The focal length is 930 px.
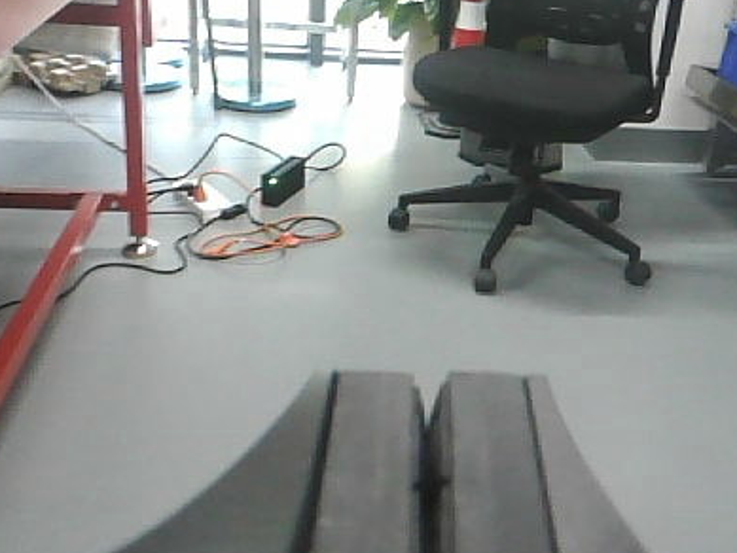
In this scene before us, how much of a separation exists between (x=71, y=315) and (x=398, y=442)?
6.190 feet

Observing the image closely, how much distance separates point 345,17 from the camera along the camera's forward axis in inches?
131.85

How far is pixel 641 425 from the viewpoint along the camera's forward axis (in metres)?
1.669

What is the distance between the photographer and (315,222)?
2.388 m

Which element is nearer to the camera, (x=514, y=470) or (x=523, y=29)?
(x=514, y=470)

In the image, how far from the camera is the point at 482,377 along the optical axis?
11.6cm

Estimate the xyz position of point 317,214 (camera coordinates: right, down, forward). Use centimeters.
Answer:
(-13.3, -16.0, 243.4)

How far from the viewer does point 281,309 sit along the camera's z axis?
1.973 metres

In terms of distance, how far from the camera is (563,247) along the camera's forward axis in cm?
234.9

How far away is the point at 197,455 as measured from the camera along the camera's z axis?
152.4 cm

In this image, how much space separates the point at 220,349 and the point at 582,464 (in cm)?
174.3

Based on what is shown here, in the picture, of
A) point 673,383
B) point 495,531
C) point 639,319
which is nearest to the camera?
point 495,531

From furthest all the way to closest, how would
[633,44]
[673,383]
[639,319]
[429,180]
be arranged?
[429,180] > [633,44] > [639,319] > [673,383]

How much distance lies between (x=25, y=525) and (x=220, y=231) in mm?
1049

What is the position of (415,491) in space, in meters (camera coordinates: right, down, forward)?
(0.005, 0.022, 0.097)

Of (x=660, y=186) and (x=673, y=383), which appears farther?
(x=660, y=186)

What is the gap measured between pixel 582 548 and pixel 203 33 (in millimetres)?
3522

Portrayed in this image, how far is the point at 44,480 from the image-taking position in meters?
1.451

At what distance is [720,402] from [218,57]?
251.2 cm

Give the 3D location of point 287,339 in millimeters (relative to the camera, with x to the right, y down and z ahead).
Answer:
(-160, 124, 1859)

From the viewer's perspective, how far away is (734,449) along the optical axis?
1.619 meters

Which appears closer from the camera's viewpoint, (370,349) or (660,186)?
(370,349)

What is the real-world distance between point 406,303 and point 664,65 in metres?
0.816
